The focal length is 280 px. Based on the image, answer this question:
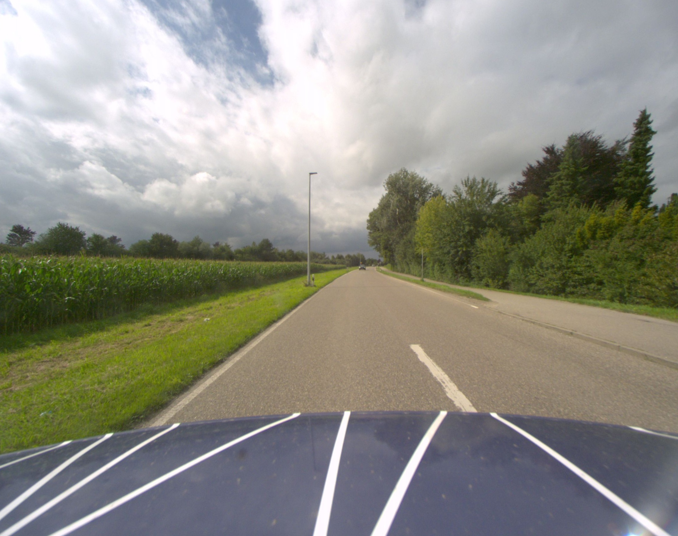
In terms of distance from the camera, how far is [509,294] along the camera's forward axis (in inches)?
665

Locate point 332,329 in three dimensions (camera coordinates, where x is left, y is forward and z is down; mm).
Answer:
(146, 7462, 1611)

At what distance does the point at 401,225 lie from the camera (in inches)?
2460

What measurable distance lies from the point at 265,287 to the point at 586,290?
19504 mm

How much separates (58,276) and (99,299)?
59.7 inches

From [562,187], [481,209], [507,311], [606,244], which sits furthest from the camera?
[481,209]

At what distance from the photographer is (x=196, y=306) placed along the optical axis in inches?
503

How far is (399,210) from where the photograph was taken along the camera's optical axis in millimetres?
56963

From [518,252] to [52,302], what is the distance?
2145 centimetres

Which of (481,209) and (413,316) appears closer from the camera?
(413,316)

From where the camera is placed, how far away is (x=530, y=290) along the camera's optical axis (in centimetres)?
1737

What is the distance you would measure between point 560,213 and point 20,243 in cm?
10975

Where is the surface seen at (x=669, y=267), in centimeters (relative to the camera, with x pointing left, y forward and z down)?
(-1164, 960, -1)

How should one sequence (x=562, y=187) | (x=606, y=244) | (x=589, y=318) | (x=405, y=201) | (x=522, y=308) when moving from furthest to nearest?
(x=405, y=201) → (x=562, y=187) → (x=606, y=244) → (x=522, y=308) → (x=589, y=318)

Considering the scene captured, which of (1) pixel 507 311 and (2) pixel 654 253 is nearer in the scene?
(1) pixel 507 311

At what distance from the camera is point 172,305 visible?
14.2 m

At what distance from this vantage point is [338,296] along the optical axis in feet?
48.8

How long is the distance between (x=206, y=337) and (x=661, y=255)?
667 inches

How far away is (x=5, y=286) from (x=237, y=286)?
13.9 meters

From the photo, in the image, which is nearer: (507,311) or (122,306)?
(507,311)

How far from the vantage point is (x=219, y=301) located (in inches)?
572

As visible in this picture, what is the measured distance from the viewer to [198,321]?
9511 millimetres

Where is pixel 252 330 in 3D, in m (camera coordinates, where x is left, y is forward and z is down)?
(2.19, 7.36, 1.59)
